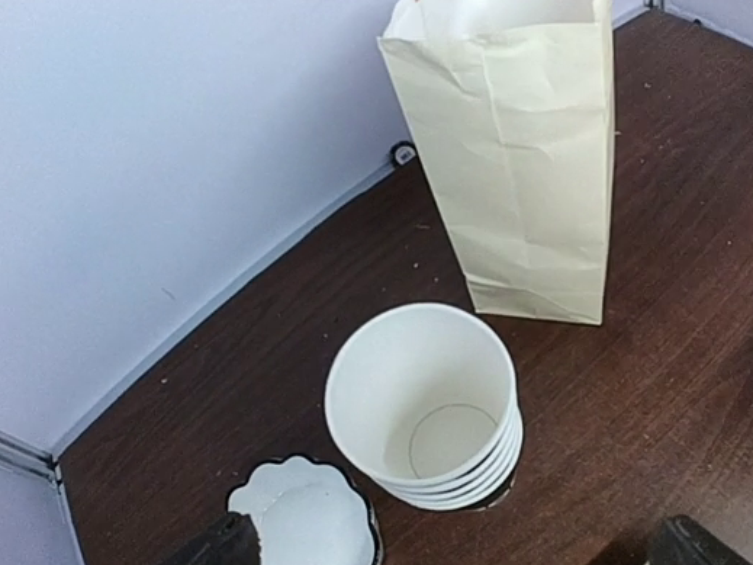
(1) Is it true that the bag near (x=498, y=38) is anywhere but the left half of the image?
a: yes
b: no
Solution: a
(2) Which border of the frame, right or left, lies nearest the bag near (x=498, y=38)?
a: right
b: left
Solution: a
